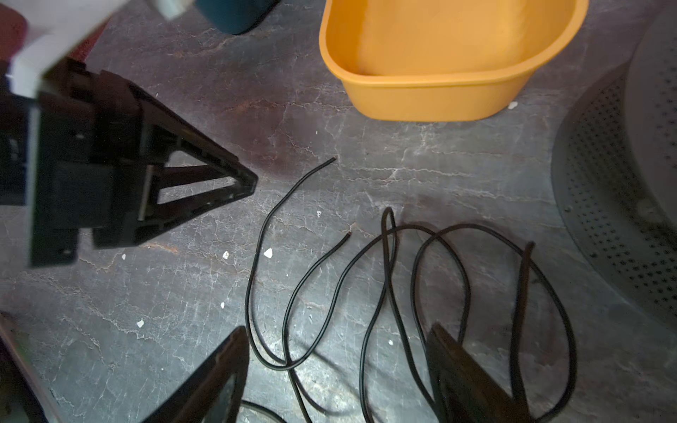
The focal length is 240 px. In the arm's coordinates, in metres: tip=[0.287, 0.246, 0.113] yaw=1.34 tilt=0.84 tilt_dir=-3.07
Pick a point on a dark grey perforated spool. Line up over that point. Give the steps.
Dark grey perforated spool: pixel (612, 226)
Spot straight below the gripper: (373, 315)
Error right in the image ≈ 0.160 m
Error up in the image ≈ 0.053 m
Image right, in the arm's axes = (cos(yaw), sin(yaw)) = (cos(1.34), sin(1.34)) = (0.229, 0.973)
Image up, in the arm's axes = (-sin(yaw), cos(yaw)) = (-0.973, 0.229)
Move = error right × image right + error up × image up = 0.160 × (0.229, 0.973) + 0.053 × (-0.973, 0.229) = (-0.015, 0.168) m
Goal = tip + move = (0.287, 0.246) + (-0.015, 0.168) = (0.272, 0.414) m
Length of the move = √((-0.015)² + 0.168²) = 0.169 m
Lined up before moving (within 0.02 m)? 0.169 ≥ 0.02, so no
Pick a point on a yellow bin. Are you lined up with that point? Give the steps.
Yellow bin: pixel (426, 60)
Spot straight below the gripper: (373, 315)
Error right in the image ≈ 0.064 m
Error up in the image ≈ 0.209 m
Image right, in the arm's axes = (cos(yaw), sin(yaw)) = (cos(1.34), sin(1.34)) = (0.229, 0.973)
Image up, in the arm's axes = (-sin(yaw), cos(yaw)) = (-0.973, 0.229)
Move = error right × image right + error up × image up = 0.064 × (0.229, 0.973) + 0.209 × (-0.973, 0.229) = (-0.189, 0.110) m
Goal = tip + move = (0.287, 0.246) + (-0.189, 0.110) = (0.098, 0.356) m
Length of the move = √((-0.189)² + 0.110²) = 0.219 m
Lined up (within 0.02 m)? 0.219 ≥ 0.02, so no
